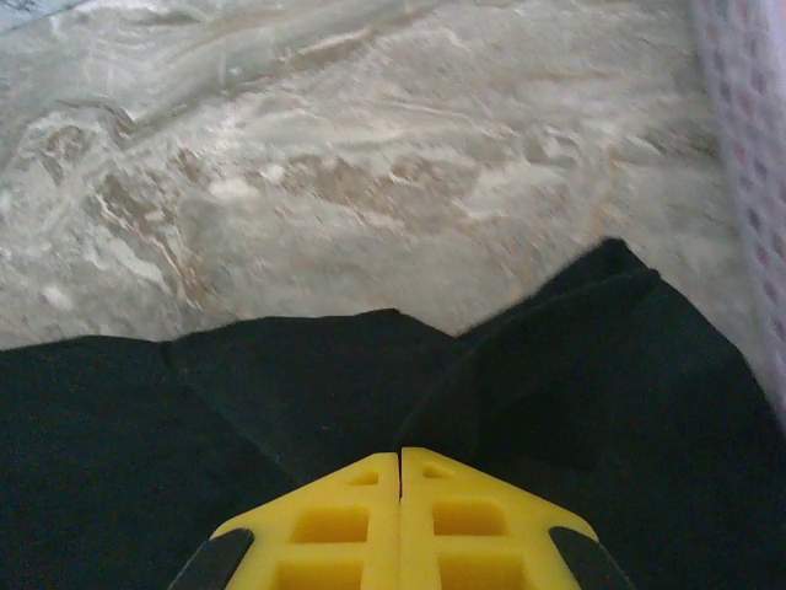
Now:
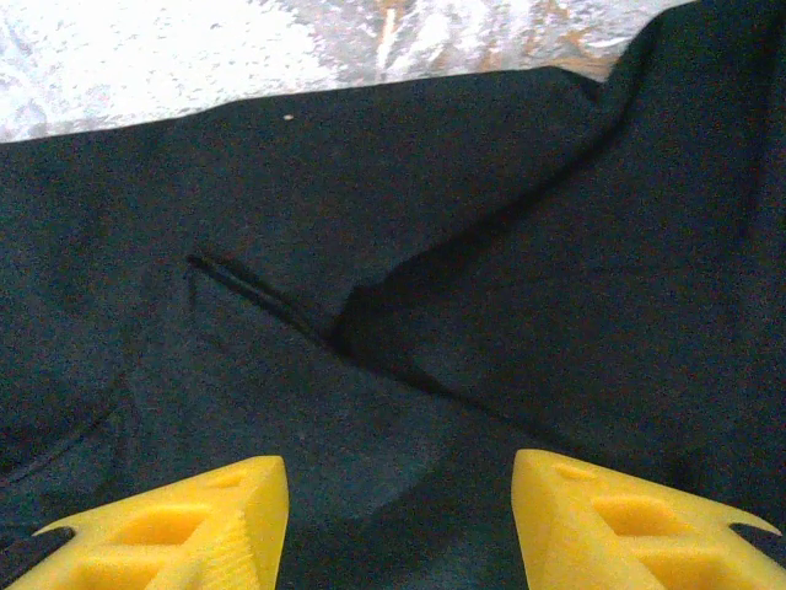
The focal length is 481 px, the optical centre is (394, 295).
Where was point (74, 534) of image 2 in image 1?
on the gripper
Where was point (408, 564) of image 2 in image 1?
out of view
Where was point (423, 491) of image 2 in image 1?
out of view
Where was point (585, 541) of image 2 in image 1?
on the gripper
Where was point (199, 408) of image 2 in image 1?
out of view
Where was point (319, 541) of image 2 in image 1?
out of view
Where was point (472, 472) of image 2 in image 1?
out of view
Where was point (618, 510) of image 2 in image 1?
on the gripper
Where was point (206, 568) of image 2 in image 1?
on the gripper
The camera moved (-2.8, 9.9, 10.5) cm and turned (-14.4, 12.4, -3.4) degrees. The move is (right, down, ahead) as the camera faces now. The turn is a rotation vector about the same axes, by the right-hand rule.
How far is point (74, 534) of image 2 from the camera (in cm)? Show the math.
In image 1: it moves with the camera, so can't triangulate
Estimated depth ≈ 6.3 cm
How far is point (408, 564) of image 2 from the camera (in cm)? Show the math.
In image 1: out of view, so can't triangulate
Estimated depth ≈ 14.3 cm
